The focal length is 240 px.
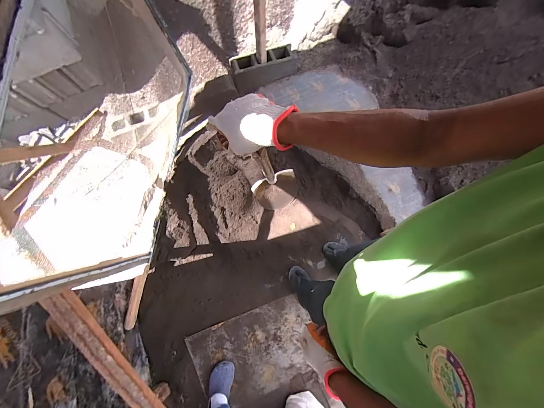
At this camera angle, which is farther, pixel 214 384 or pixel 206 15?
pixel 206 15

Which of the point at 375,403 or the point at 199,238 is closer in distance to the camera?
the point at 375,403

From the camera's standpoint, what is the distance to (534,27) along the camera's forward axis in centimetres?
109.7

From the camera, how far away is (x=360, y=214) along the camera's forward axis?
133.9 centimetres

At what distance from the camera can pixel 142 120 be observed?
1.411m

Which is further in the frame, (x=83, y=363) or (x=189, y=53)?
(x=189, y=53)

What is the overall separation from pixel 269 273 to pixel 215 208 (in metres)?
0.459

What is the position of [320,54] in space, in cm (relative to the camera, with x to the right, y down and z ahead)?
(31.6, -97.9, 156.1)

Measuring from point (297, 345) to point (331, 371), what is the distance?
33.17 inches

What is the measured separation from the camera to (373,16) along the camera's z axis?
1381 mm

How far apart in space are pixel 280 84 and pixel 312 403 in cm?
175.8

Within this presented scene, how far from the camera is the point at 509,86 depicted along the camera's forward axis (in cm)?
116.9

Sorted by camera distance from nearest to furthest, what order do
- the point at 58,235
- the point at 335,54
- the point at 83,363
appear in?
the point at 83,363 < the point at 58,235 < the point at 335,54

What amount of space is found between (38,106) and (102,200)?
0.676m

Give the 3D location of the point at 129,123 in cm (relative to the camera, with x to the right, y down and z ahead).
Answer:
(-83.8, -47.2, 140.1)

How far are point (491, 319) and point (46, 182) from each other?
224.1cm

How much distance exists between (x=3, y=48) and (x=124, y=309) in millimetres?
1085

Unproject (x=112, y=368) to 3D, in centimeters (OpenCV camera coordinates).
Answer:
(-55.0, 56.8, 82.1)

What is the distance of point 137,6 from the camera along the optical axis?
814 millimetres

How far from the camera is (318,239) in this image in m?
1.328

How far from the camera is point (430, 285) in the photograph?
24.9 cm

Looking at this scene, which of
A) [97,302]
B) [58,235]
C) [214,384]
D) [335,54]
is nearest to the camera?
[97,302]

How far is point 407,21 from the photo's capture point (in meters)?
1.364
